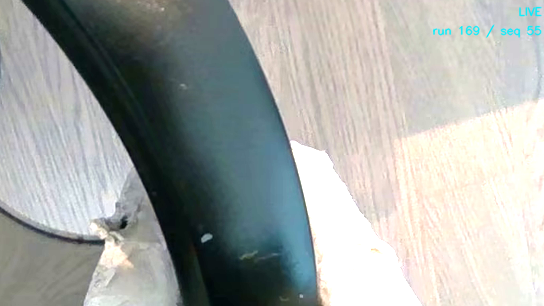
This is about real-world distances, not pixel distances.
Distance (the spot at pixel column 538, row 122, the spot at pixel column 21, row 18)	66.3 cm.
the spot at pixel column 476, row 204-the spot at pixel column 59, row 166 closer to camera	The spot at pixel column 59, row 166.
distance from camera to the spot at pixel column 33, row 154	55.1 cm.
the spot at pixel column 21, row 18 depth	53.8 cm.
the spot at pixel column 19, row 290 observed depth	55.3 cm.
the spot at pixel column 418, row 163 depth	67.9 cm.
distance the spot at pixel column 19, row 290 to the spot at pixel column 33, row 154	16.1 cm.
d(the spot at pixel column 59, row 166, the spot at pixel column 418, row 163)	43.9 cm.
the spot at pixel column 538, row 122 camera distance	74.4 cm.
